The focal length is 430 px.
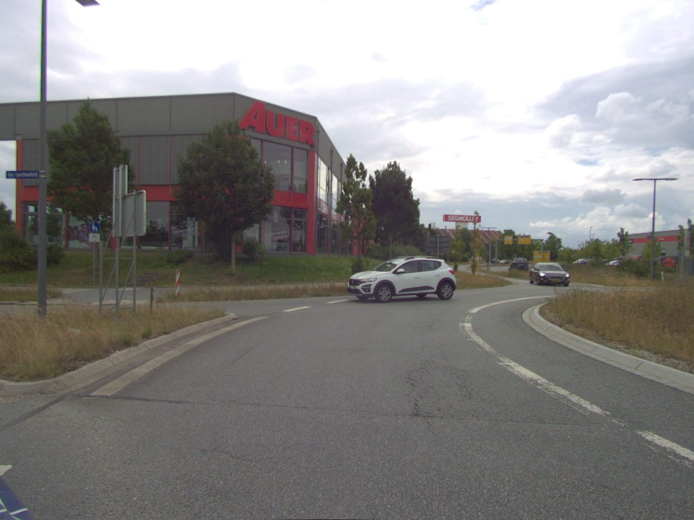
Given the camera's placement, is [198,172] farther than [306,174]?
No

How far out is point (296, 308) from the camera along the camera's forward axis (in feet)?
47.2

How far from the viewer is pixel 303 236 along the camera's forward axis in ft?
112

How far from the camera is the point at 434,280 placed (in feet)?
51.3

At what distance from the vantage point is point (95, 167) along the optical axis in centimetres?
2326

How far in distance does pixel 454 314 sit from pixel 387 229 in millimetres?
20591

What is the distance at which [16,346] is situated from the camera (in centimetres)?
611

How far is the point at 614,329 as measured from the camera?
303 inches

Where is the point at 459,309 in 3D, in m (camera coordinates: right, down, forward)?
(3.56, 1.51, 13.88)

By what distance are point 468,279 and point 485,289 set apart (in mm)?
8977

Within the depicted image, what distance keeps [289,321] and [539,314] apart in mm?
6384

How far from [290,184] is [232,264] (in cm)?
1306

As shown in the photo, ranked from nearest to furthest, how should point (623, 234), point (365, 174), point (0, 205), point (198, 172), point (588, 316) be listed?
point (588, 316)
point (365, 174)
point (198, 172)
point (0, 205)
point (623, 234)

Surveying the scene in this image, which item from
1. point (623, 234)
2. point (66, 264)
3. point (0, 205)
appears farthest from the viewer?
point (623, 234)

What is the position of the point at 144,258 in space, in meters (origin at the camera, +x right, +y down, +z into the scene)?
(-13.60, -0.07, 28.45)

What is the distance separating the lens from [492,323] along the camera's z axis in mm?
10280

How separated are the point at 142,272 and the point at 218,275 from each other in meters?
4.35

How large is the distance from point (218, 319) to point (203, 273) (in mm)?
14896

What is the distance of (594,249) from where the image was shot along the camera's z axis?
262 ft

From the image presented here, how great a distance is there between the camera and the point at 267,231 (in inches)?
1377

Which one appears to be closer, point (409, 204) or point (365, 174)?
point (365, 174)

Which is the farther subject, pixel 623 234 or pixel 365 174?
pixel 623 234

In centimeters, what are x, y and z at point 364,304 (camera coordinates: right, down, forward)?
(61, 156, 1571)
